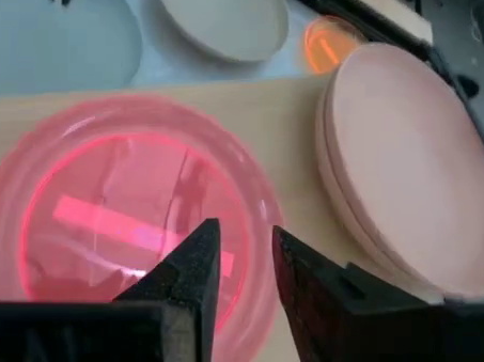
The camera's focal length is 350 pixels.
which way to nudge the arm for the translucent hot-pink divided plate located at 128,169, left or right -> left
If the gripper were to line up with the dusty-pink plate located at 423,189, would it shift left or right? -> right
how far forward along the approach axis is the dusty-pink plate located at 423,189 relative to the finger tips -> about 16.4 cm
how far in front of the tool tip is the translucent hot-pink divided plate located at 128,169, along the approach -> about 8.0 cm
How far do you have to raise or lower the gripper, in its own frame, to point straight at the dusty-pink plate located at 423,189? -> 5.7 cm down
